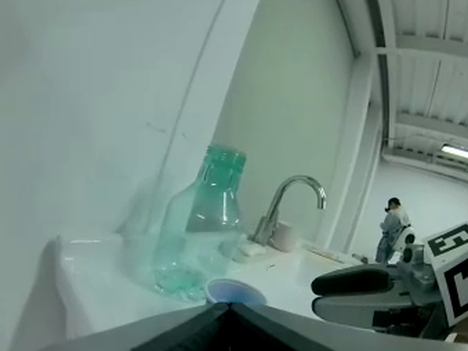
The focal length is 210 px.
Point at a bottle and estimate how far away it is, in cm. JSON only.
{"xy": [199, 230], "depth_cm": 29.8}
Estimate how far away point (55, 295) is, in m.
0.27
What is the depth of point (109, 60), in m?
0.25
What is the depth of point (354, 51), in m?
1.68
